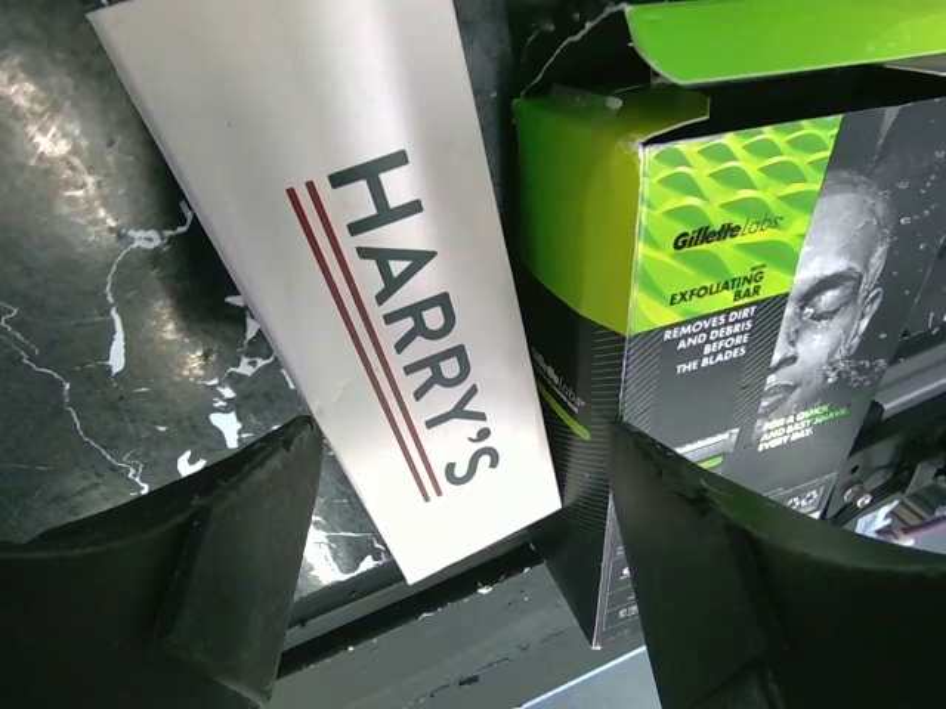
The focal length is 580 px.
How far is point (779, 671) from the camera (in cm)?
7.0
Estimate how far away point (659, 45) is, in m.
0.098
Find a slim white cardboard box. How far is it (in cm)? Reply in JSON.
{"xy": [314, 124], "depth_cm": 10.7}
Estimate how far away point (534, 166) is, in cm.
14.4
